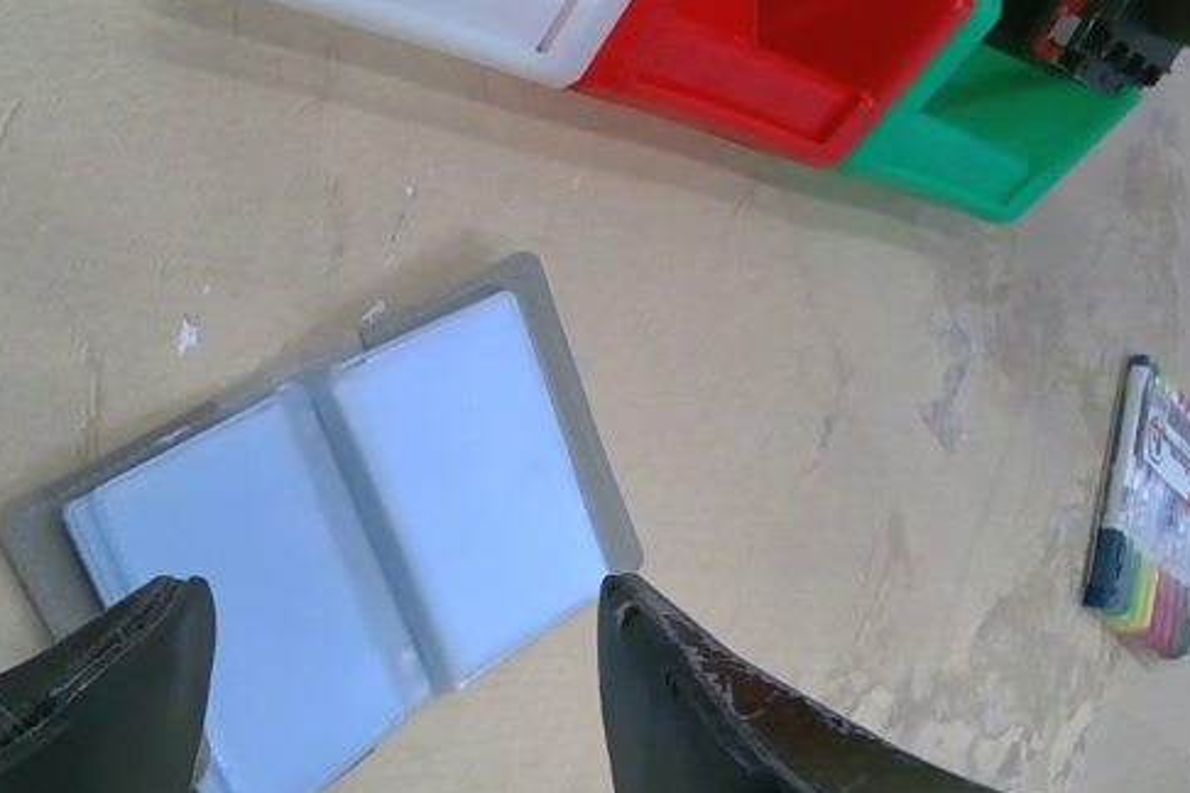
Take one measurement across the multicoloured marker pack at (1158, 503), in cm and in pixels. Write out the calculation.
True size ≈ 14.4 cm
Opposite edges: (1132, 648), (1179, 393)
Size in the image = √((1179 - 1132)² + (648 - 393)²) = 259 px
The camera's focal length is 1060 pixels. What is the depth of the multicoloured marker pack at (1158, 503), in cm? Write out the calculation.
Depth = focal length × true size / size in the image = 1060 × 14.4 / 259 = 58.9 cm
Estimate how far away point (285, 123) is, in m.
0.273
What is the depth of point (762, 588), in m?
0.383
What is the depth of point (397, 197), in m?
0.293
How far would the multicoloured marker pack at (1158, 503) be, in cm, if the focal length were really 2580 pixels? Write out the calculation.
Depth = focal length × true size / size in the image = 2580 × 14.4 / 259 = 143.4 cm
